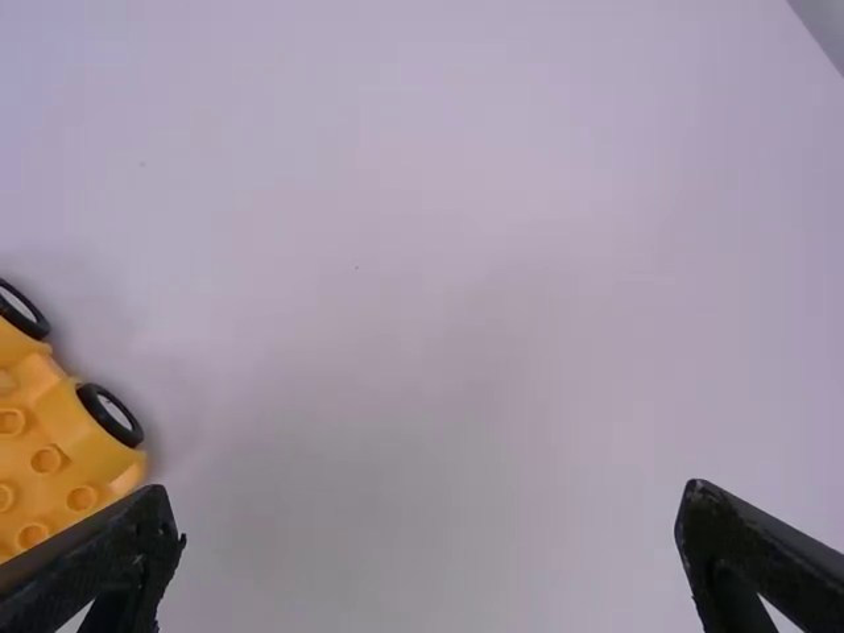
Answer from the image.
the yellow car horizontal offset from tool tip (mm; use signs: + is left): +109
the yellow car forward distance from tips along the approach axis (mm): 53
